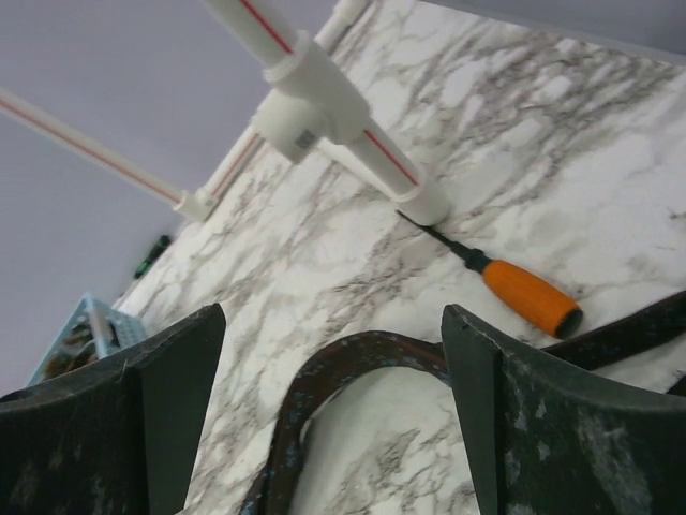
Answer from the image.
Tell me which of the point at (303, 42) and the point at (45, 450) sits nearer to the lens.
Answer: the point at (45, 450)
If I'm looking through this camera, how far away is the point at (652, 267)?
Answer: 23.9 centimetres
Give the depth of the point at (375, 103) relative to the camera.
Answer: 48.1 centimetres
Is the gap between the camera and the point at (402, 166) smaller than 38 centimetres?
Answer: yes
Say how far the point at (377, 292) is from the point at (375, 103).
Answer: 23.9 centimetres
